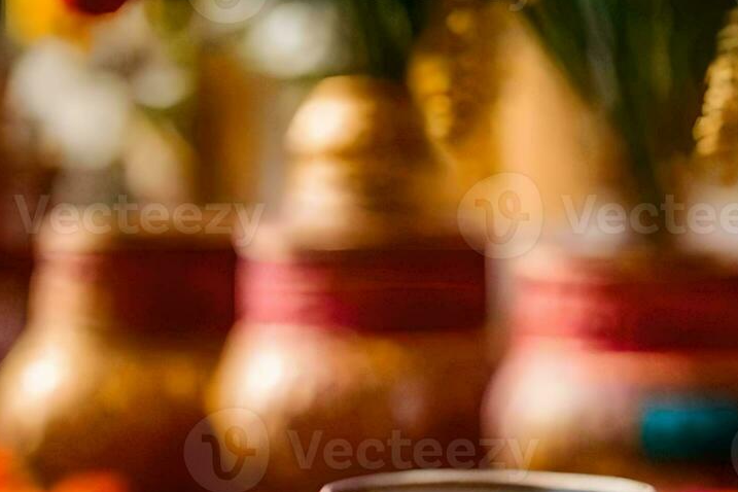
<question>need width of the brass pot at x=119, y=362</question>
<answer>0.14m.</answer>
